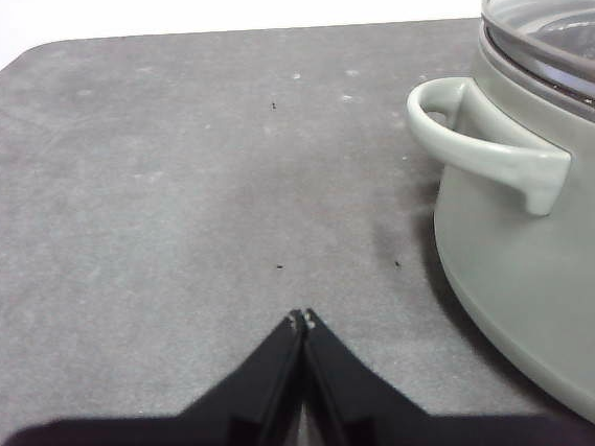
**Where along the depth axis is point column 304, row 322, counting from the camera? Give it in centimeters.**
about 12.1 cm

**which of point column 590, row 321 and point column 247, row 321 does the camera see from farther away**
point column 247, row 321

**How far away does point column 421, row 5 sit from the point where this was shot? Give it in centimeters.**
about 72.1 cm

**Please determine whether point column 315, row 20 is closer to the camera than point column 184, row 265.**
no

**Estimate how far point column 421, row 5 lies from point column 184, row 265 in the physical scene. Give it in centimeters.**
about 60.6 cm

